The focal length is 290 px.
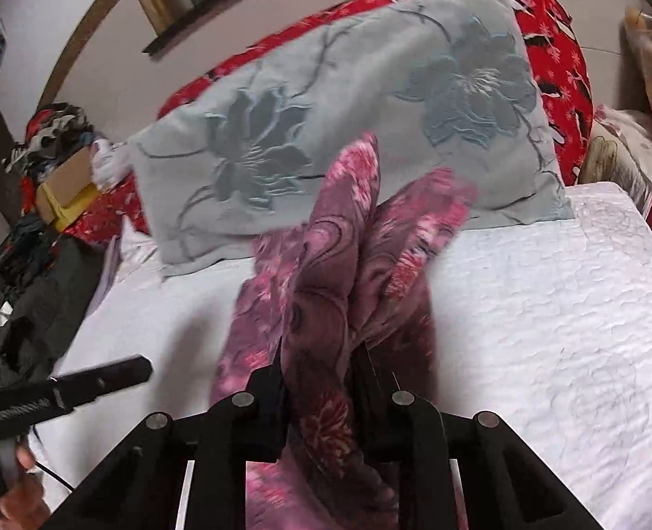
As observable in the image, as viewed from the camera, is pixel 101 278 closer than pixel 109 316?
No

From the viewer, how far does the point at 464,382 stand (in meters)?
0.185

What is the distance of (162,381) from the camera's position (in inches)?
11.43

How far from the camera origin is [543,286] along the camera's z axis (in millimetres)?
204

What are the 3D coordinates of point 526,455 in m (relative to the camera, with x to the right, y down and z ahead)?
(0.051, 0.048, 0.047)

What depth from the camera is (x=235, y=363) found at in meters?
0.216

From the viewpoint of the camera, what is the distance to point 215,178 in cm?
35.8

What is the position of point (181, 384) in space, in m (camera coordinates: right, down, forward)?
(-0.164, 0.137, 0.279)

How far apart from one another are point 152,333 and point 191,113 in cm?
33.3

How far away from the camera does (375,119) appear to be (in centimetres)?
26.3

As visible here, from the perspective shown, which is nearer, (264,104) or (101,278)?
(264,104)

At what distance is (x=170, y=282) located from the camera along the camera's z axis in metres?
0.466

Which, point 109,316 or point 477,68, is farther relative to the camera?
point 109,316

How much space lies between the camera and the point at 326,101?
0.273m

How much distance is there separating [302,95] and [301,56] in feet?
0.186

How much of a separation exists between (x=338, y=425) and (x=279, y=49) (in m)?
0.401

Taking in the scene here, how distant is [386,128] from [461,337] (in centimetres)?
21.0

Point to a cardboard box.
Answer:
[66, 178]
